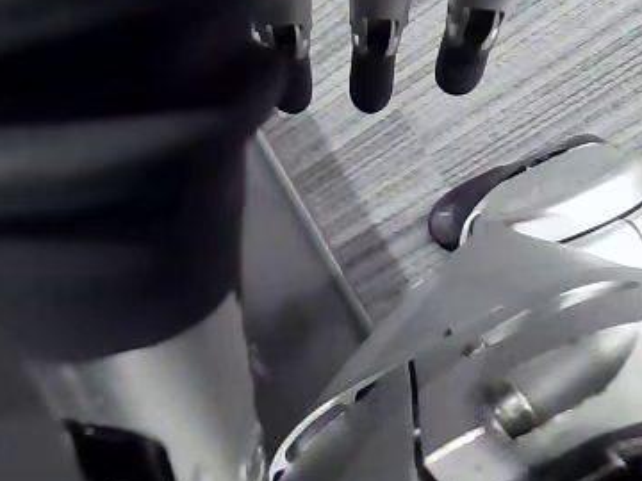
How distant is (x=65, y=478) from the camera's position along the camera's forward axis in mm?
108

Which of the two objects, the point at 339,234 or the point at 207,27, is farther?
the point at 339,234

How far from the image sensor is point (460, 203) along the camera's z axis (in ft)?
1.807

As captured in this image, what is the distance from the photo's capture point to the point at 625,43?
534 mm

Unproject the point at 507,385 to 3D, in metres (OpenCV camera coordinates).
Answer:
(0.035, 0.027, 0.102)

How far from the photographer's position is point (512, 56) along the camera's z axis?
563mm

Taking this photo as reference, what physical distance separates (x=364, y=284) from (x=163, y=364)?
56.0 cm

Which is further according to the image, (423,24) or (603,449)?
(423,24)

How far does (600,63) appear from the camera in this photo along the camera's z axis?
541 mm

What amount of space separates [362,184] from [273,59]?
0.558m

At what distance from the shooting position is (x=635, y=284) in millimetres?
111

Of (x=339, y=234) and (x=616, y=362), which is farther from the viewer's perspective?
(x=339, y=234)

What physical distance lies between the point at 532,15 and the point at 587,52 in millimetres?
68

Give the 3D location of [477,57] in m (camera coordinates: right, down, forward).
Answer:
(0.047, -0.055, 0.161)

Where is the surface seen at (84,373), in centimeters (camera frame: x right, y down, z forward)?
(-2.6, 1.5, 5.9)

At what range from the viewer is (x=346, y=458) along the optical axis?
0.346ft

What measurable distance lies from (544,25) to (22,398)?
59.0 cm

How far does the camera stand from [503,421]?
0.095 meters

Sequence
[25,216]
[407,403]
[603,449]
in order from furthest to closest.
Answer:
[407,403], [603,449], [25,216]

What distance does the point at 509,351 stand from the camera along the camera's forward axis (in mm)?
110

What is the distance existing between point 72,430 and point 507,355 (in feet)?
0.263

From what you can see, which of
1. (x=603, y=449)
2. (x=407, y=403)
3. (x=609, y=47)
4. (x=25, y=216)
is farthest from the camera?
(x=609, y=47)

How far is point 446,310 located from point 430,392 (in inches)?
1.23
